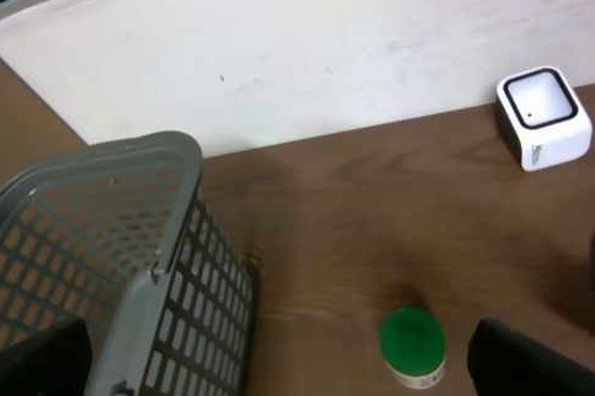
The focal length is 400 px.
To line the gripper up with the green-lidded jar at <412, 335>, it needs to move 14.1 centimeters to the right.
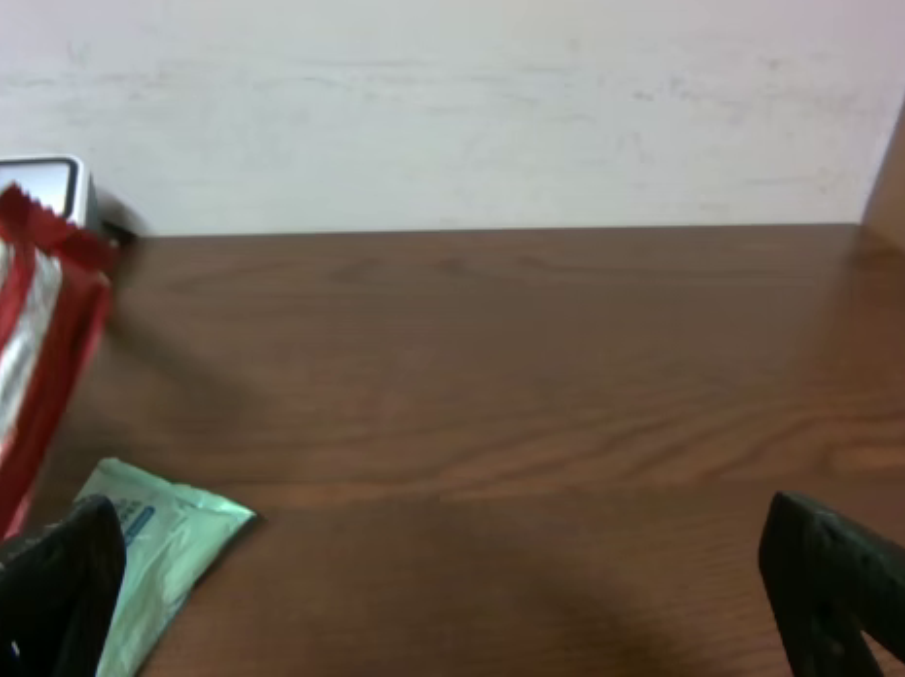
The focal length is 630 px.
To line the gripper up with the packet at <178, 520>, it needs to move 11.6 centimeters to the left.
